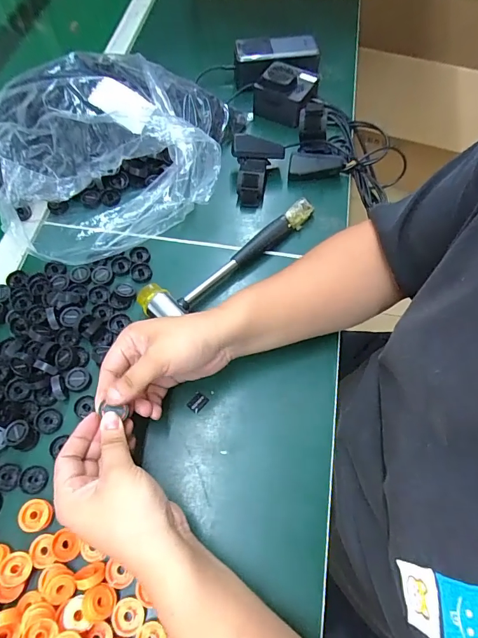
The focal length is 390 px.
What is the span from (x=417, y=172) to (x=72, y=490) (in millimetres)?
1280

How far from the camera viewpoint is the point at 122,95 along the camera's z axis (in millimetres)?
515

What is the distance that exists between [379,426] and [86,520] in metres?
0.238

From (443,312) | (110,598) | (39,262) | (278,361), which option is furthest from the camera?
(39,262)

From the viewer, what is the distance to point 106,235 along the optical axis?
1.652 feet

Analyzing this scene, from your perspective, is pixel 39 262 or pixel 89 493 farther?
pixel 39 262

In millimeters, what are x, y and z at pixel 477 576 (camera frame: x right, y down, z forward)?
(121, 131, 200)

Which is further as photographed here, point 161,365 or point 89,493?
point 161,365

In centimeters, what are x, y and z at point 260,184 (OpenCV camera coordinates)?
(2.8, -17.6, 52.0)

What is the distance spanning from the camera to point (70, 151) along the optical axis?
0.498m

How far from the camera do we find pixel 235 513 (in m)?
0.361

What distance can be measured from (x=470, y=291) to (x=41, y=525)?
39.0 cm

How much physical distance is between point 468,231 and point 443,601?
0.730 feet

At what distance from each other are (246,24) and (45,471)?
2.950 feet

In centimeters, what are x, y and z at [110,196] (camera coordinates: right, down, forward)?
(-17.9, -17.0, 54.7)

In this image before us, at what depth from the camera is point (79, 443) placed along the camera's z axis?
1.060 feet

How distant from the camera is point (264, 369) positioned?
0.423m

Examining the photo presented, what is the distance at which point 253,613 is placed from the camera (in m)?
0.272

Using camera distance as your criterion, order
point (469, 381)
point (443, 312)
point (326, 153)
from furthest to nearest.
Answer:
point (326, 153) > point (443, 312) > point (469, 381)

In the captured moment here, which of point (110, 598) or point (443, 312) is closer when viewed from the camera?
point (443, 312)

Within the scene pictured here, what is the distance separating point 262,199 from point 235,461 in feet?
1.101

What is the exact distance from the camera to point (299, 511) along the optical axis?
1.199ft

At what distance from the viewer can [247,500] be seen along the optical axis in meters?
0.366
